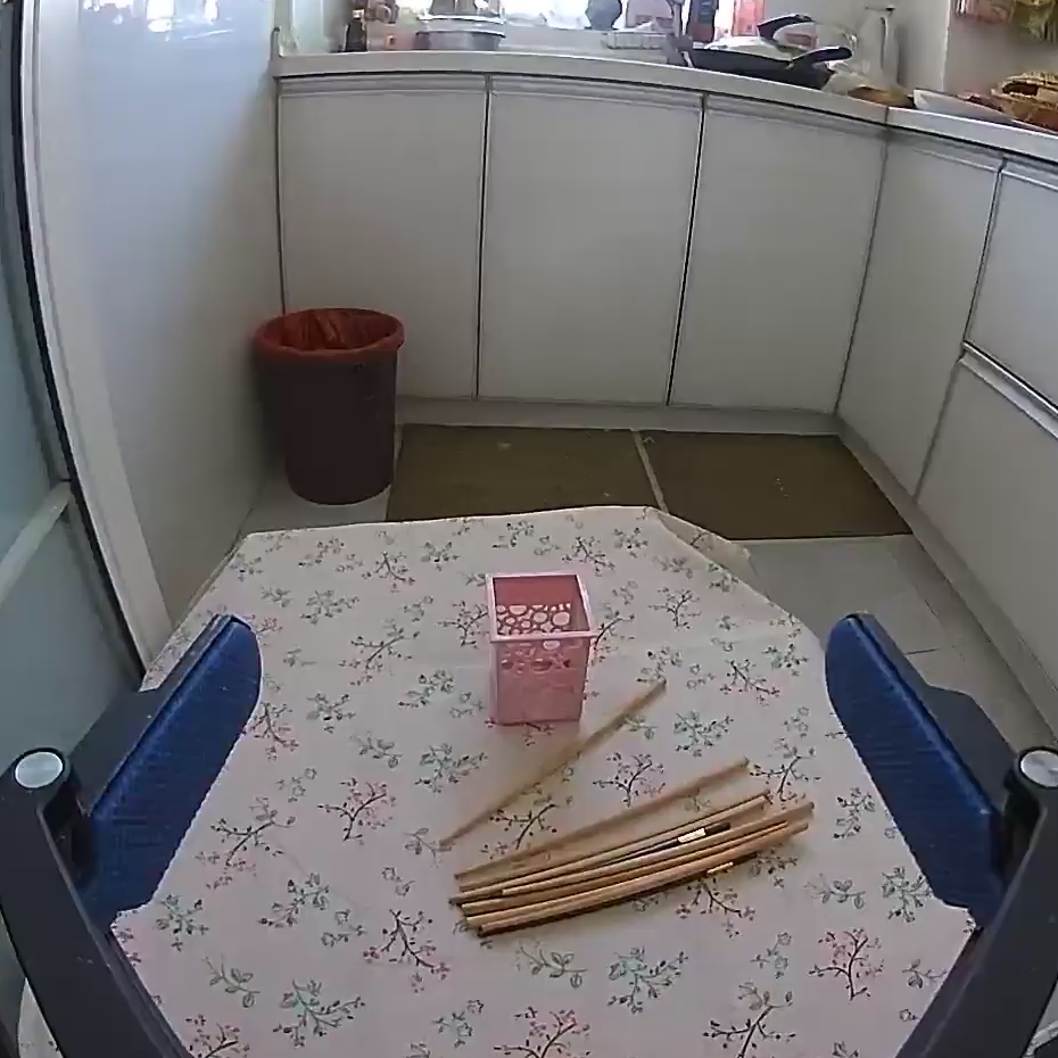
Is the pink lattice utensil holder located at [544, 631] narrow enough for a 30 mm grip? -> no
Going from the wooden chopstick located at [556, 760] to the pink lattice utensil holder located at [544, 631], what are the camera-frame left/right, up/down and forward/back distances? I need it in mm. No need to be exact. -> 9 mm left, then 107 mm up, then 3 mm back
